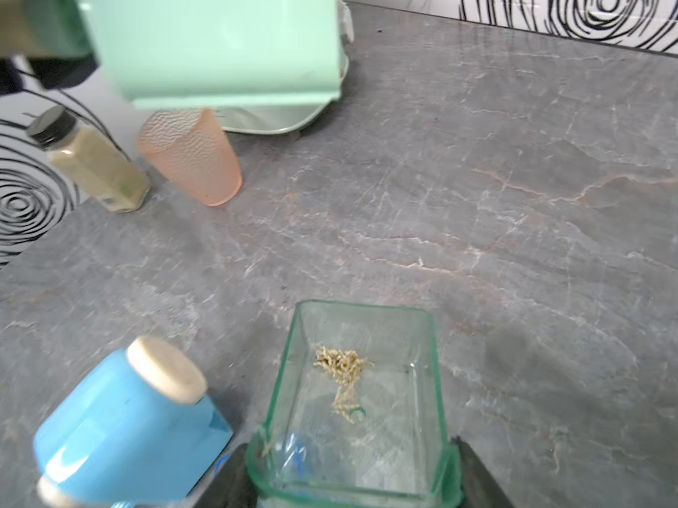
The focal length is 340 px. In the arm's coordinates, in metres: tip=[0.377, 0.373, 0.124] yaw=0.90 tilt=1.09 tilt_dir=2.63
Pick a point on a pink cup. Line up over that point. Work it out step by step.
Pink cup: pixel (192, 157)
Spot straight below the gripper: (413, 487)
Gap right in the picture ~ -0.163 m
Gap up in the picture ~ 0.233 m
Picture right, in the arm's axes = (cos(yaw), sin(yaw)) = (cos(0.90), sin(0.90)) = (0.622, 0.783)
Picture up, in the arm's axes = (-sin(yaw), cos(yaw)) = (-0.783, 0.622)
Move = gap right * picture right + gap up * picture up = -0.163 * (0.622, 0.783) + 0.233 * (-0.783, 0.622) = (-0.284, 0.017) m
Goal = tip + move = (0.377, 0.373) + (-0.284, 0.017) = (0.093, 0.390) m
Length of the move = sqrt((-0.284)**2 + 0.017**2) = 0.285 m
Already lined up (within 0.02 m)? 0.285 >= 0.02, so no
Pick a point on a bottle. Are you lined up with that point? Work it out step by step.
Bottle: pixel (93, 161)
Spot straight below the gripper: (413, 487)
Gap right in the picture ~ -0.292 m
Gap up in the picture ~ 0.268 m
Picture right, in the arm's axes = (cos(yaw), sin(yaw)) = (cos(0.90), sin(0.90)) = (0.622, 0.783)
Picture up, in the arm's axes = (-sin(yaw), cos(yaw)) = (-0.783, 0.622)
Move = gap right * picture right + gap up * picture up = -0.292 * (0.622, 0.783) + 0.268 * (-0.783, 0.622) = (-0.391, -0.062) m
Goal = tip + move = (0.377, 0.373) + (-0.391, -0.062) = (-0.014, 0.311) m
Length of the move = sqrt((-0.391)**2 + (-0.062)**2) = 0.396 m
Lined up (within 0.02 m)? 0.396 >= 0.02, so no
